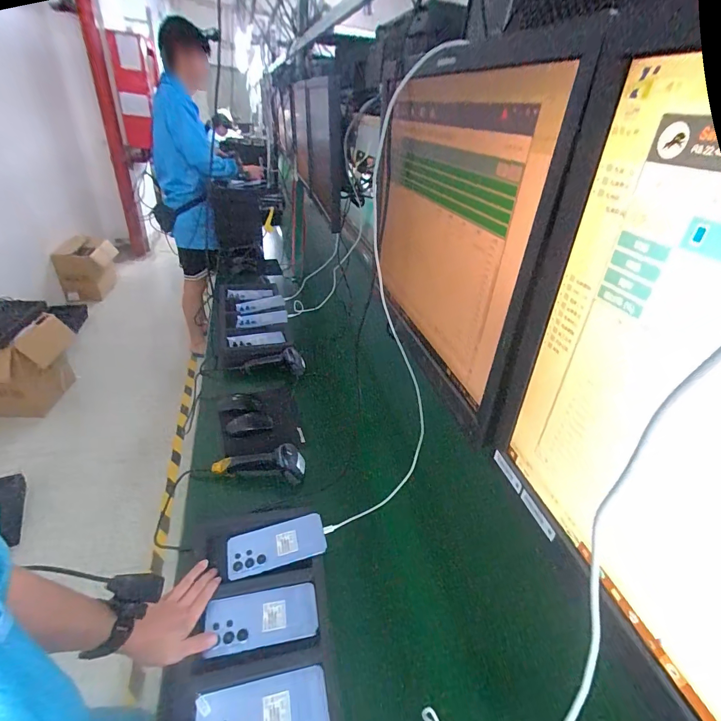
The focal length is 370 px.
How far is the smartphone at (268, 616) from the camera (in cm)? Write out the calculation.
Edge pixels: (205, 630), (317, 609)
Actual size parallel to the image plane ≈ 17.6 cm
Apparent size = sqrt((317 - 205)^2 + (630 - 609)^2) = 114 px
Distance = focal length * actual size / apparent size = 370 * 17.6 / 114 = 57.1 cm
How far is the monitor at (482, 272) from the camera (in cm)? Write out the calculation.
Edge pixels: (598, 15), (479, 445)
Actual size parallel to the image plane ≈ 50.2 cm
Apparent size = sqrt((598 - 479)^2 + (445 - 15)^2) = 446 px
Distance = focal length * actual size / apparent size = 370 * 50.2 / 446 = 41.6 cm
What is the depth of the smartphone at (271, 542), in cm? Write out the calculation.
Edge pixels: (227, 561), (324, 533)
Actual size parallel to the image plane ≈ 18.1 cm
Apparent size = sqrt((324 - 227)^2 + (561 - 533)^2) = 101 px
Distance = focal length * actual size / apparent size = 370 * 18.1 / 101 = 66.3 cm
